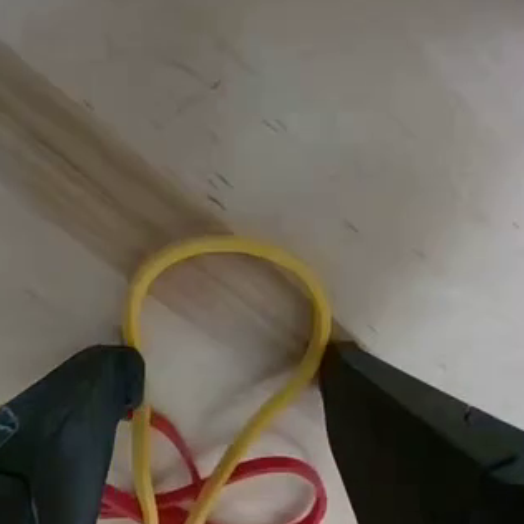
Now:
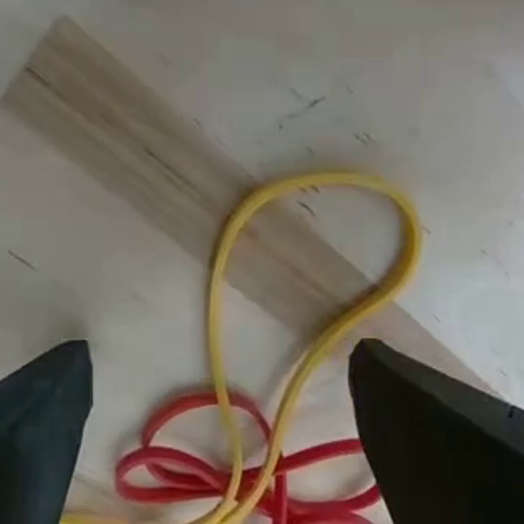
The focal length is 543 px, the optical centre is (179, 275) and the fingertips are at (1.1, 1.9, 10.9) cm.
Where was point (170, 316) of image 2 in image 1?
[81, 325]
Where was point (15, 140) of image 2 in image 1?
out of view
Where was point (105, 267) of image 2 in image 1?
[2, 265]
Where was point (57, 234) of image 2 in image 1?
out of view
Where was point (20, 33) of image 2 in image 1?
out of view
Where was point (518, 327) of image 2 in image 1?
[468, 342]
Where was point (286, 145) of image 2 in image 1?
[187, 130]
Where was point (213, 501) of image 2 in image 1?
out of view
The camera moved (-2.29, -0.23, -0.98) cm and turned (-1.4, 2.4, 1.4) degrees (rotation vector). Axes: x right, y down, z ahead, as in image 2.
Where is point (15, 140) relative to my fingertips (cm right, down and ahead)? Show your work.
In image 1: out of view, so can't triangulate
Estimated depth: about 9.6 cm
Right of the camera = (x - centre x) * depth / focal length = (15 - 179) * 9.6 / 543 = -2.9 cm
Down from the camera = (y - centre y) * depth / focal length = (140 - 275) * 9.6 / 543 = -2.4 cm
Offset = (right, down, depth) - fingertips = (-2.9, -2.4, 9.6) - (1.1, 1.9, 10.9) = (-4.0, -4.3, -1.3) cm
Between the fingers? no
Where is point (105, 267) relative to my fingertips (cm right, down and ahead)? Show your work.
In image 1: (2, 265)
Lens distortion: small
With the camera's turn undone = (2, 265) rotated by (1.4, -2.4, -1.4) degrees = (-24, 256)
Disparity in x = -24 - 105 = -129 px
Pixels from centre = -24 - 179 = -203 px
Depth = (focal length * move right - pixels from centre * move ahead) / disparity = (543 * (-2.29) - (-203) * (-0.98)) / (-129) = (-1243.47 - 198.94) / (-129) = -1442.41 / (-129) = 11.2 cm
Right of the camera = (x - centre x) * depth / focal length = (105 - 179) * 11.2 / 543 = -1.5 cm
Down from the camera = (y - centre y) * depth / focal length = (267 - 275) * 11.2 / 543 = -0.2 cm
Offset = (right, down, depth) - fingertips = (-1.5, -0.2, 11.2) - (1.1, 1.9, 10.9) = (-2.6, -2.1, 0.3) cm
Between the fingers? maybe
